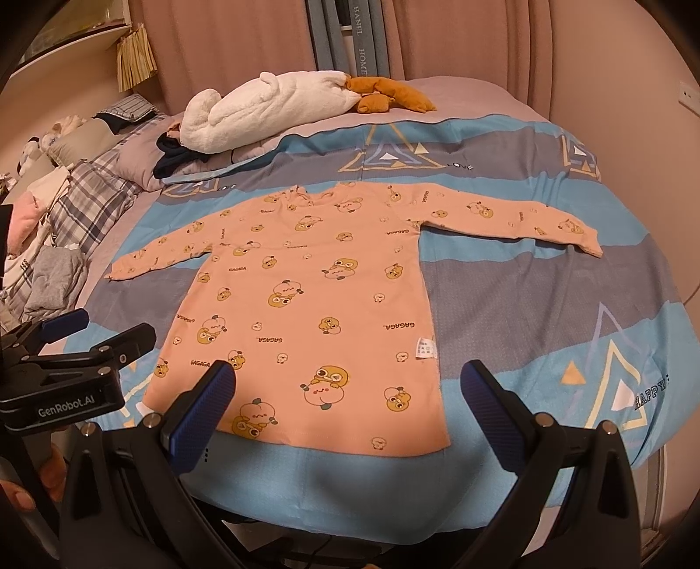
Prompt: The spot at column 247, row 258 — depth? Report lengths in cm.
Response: approx. 40.2 cm

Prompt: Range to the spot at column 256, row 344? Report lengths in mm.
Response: approx. 297 mm

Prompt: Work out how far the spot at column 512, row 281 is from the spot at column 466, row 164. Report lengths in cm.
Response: approx. 34.0 cm

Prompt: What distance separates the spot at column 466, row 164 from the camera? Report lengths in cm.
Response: approx. 51.1 cm

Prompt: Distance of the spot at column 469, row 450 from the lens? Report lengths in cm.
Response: approx. 19.2 cm

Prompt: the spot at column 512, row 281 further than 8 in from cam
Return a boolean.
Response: true

